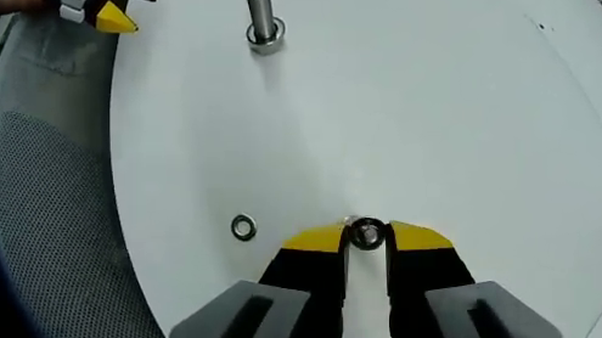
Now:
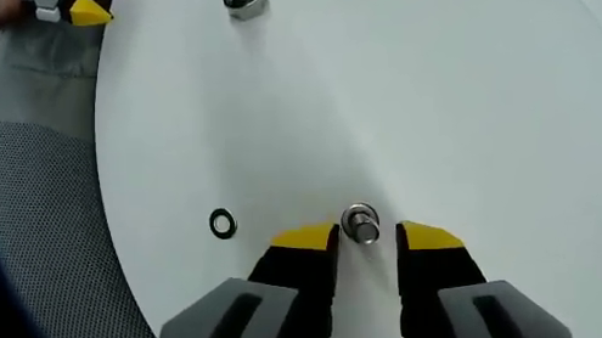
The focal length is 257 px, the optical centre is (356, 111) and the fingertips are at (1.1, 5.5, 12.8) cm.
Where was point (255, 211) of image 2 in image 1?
[272, 216]
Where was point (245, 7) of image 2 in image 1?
[265, 45]
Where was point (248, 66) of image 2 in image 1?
[268, 97]
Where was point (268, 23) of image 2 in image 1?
[285, 59]
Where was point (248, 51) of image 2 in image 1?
[266, 85]
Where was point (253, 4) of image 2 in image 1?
[274, 43]
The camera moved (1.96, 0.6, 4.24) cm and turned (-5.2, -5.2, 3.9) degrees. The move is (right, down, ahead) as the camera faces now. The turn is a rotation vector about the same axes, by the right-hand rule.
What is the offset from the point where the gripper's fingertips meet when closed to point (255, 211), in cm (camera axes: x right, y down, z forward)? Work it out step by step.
Same point in image 1: (272, 216)
Lens distortion: large, but it mostly cancels out here
Corrected for the turn = (272, 216) rotated by (5.2, 5.2, -3.9) degrees = (305, 192)
Shift in x = 305 - 255 = 50 px
Pixels from centre = 305 - 356 = -51 px
Depth = (focal length * move right - pixels from centre * move ahead) / shift = (257 * 1.96 - (-51) * 4.24) / 50 = (503.72 - (-216.24)) / 50 = 719.96 / 50 = 14.4 cm
Right of the camera: about -6.4 cm
Down from the camera: about 6.3 cm
From the fingertips = (right, down, depth) - fingertips = (-6.4, 6.3, 14.4) - (1.1, 5.5, 12.8) = (-7.5, 0.8, 1.6) cm
Between the fingers? no
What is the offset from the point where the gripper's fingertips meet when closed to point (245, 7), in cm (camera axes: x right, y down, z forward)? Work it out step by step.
Same point in image 1: (265, 45)
Lens distortion: too large to triangulate
Estimated depth: about 17.5 cm
Right of the camera: about -8.7 cm
Down from the camera: about -8.1 cm
From the fingertips = (right, down, depth) - fingertips = (-8.7, -8.1, 17.5) - (1.1, 5.5, 12.8) = (-9.8, -13.6, 4.7) cm
Between the fingers? no
